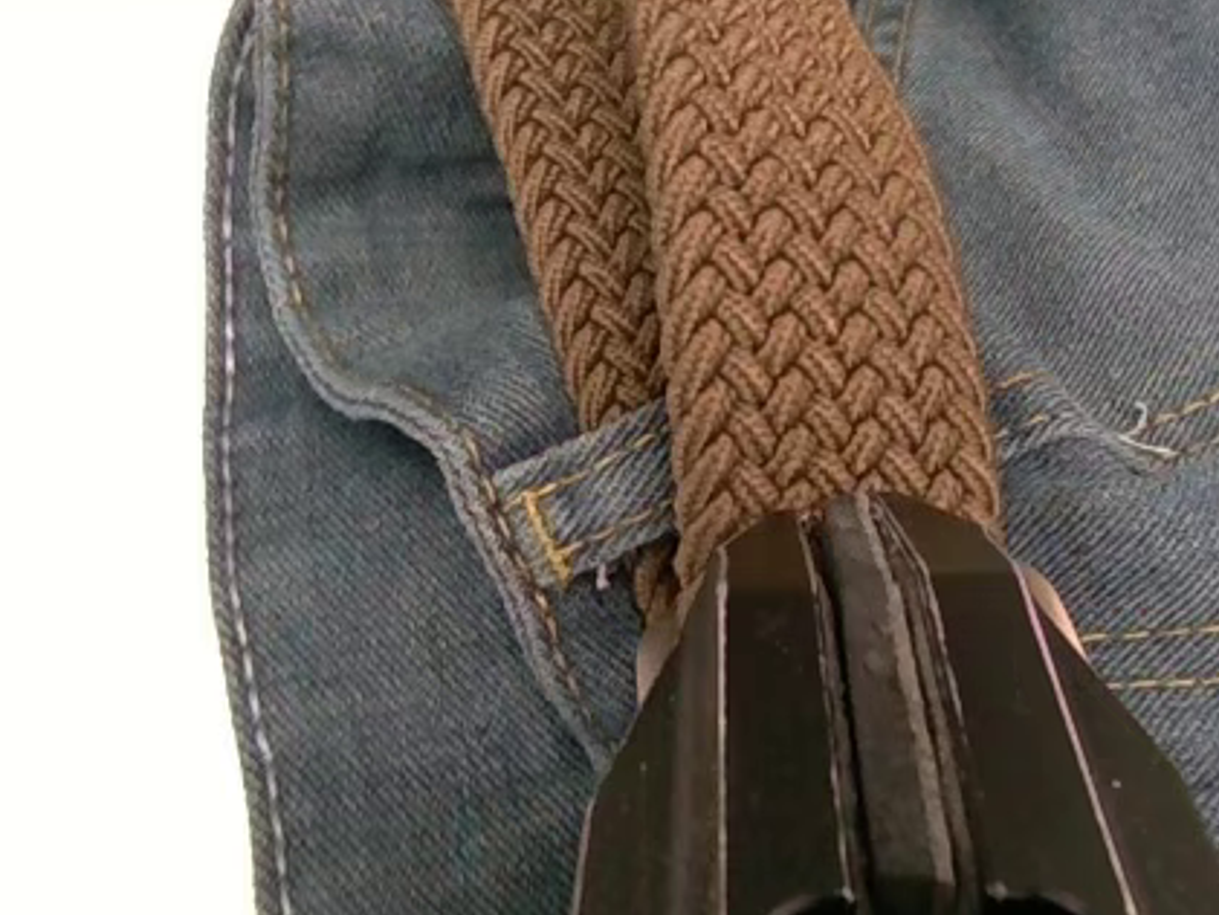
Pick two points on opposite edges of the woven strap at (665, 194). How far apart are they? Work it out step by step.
Real size ≈ 4.6 cm
Endpoints: (525, 243), (903, 113)
Size in pixels = √((903 − 525)² + (243 − 113)²) = 400 px
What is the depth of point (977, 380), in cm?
10.5
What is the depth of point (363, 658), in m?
0.12
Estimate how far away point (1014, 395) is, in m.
0.13
